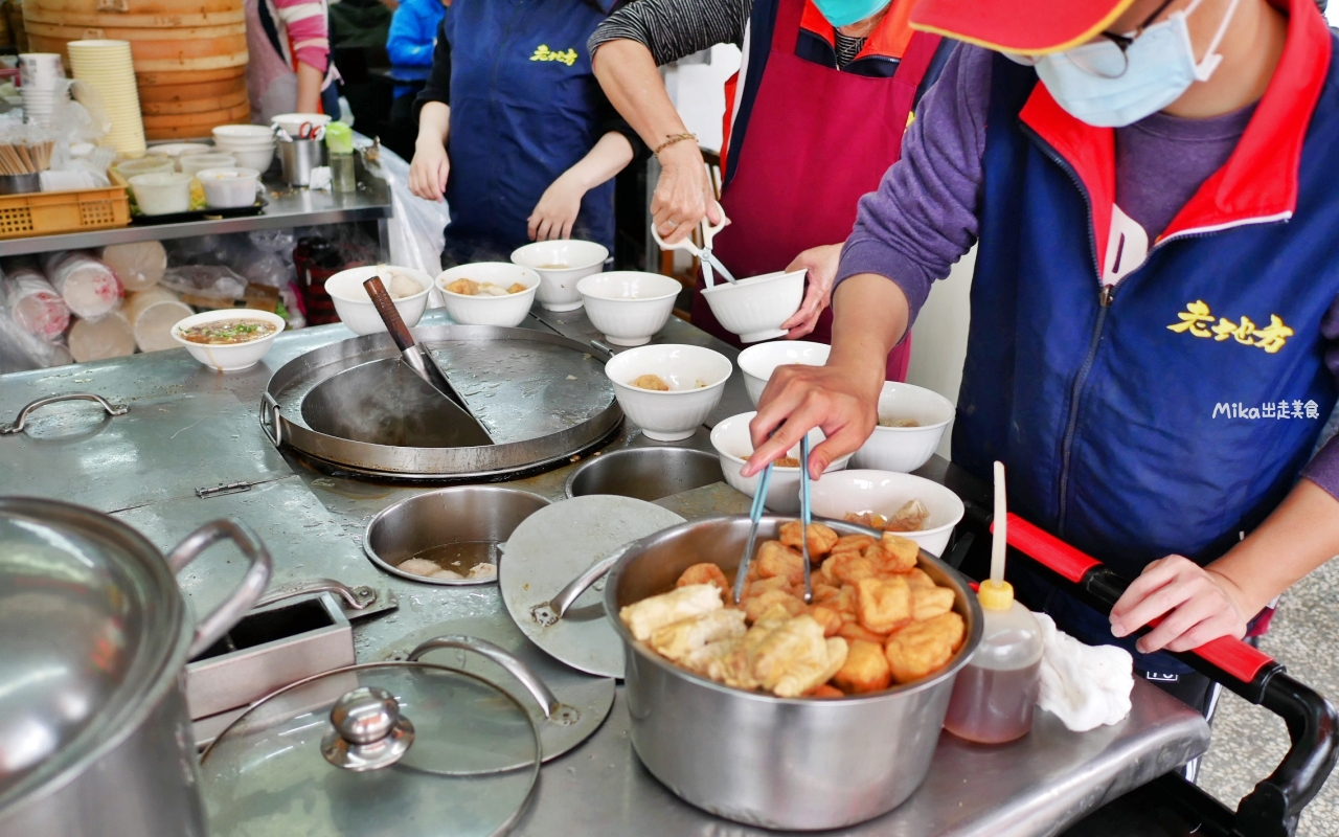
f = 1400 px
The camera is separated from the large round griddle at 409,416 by 1.94 m.
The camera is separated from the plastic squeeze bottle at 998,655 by 1.20 m.
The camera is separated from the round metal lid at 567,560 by 1.43 m.
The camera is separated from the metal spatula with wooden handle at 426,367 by 1.89 m.
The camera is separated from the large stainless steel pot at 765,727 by 1.06 m.
